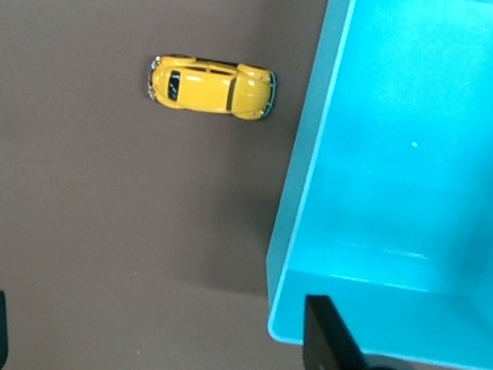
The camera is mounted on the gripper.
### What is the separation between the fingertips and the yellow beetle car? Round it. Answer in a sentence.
Measured from the fingertips, the yellow beetle car is 28 cm away.

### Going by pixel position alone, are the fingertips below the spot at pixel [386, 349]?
No.

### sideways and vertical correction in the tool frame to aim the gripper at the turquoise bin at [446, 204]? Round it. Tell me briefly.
Go 26 cm right and 6 cm down.

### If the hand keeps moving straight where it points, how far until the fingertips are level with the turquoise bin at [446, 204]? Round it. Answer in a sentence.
Projected onto the approach axis, the distance from the fingertips to the turquoise bin comes to 32 cm.

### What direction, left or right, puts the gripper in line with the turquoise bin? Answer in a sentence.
To center on the turquoise bin, the arm must translate right.

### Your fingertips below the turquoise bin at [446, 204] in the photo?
Yes.

